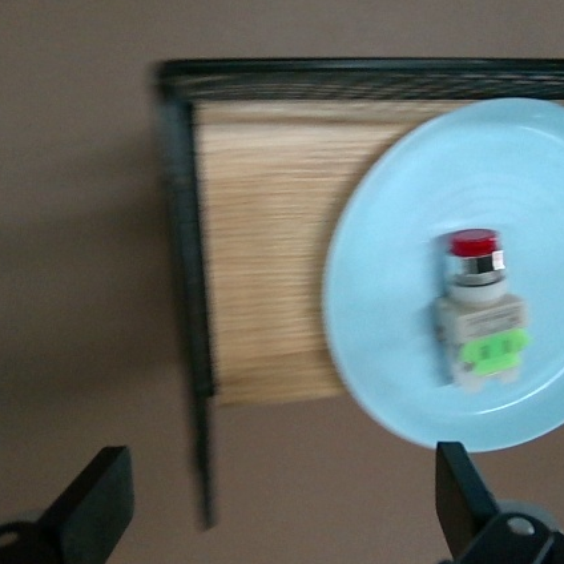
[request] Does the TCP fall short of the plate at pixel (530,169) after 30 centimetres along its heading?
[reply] nope
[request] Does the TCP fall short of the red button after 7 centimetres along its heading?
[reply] yep
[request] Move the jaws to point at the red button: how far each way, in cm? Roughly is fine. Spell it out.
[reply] right: nine centimetres; up: six centimetres
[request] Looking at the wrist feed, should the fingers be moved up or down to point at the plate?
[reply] up
